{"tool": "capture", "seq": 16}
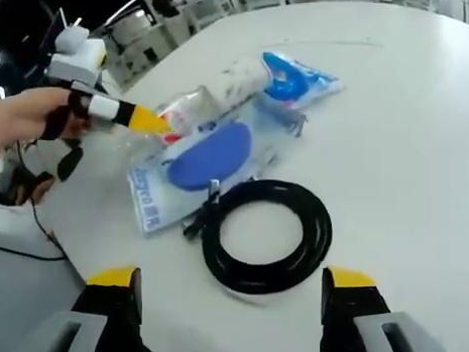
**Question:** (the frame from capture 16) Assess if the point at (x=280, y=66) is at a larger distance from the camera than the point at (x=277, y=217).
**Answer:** Yes

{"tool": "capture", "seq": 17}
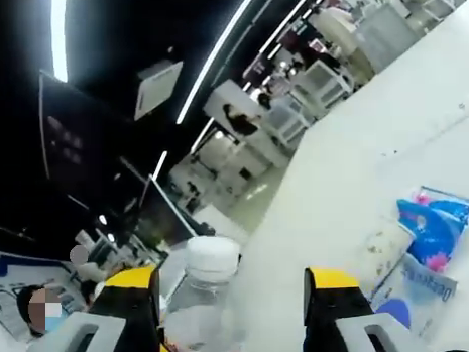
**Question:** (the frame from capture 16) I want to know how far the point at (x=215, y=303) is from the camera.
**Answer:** About 6.1 inches

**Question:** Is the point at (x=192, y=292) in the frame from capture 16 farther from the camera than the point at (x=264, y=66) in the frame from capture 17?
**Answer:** No

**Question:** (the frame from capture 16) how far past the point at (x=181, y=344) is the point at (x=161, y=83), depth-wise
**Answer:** About 15.2 inches

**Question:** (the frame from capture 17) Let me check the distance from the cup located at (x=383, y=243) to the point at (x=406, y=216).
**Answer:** About 3.2 inches

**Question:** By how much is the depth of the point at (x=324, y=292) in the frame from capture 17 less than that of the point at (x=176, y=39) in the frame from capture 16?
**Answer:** 118.2 inches

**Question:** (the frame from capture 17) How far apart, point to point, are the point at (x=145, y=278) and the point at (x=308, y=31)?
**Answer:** About 143.9 inches

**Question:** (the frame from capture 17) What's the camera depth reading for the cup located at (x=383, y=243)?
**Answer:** About 8.0 inches

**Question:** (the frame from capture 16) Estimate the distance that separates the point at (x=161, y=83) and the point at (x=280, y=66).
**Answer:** About 14.4 inches

